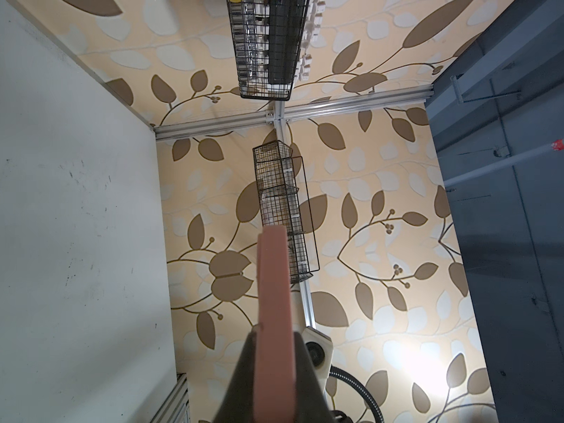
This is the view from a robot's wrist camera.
The distance from the camera to the spot at pixel [257, 228] is 793 mm.
The depth at the spot at pixel [440, 277] is 786 mm.
Looking through the camera, the spot at pixel [312, 217] is about 792 mm away.
The estimated depth of the spot at pixel [38, 240] from the camera is 324 mm.
Of the spot at pixel [318, 145] and the spot at pixel [148, 294], the one nearer the lens is the spot at pixel [148, 294].
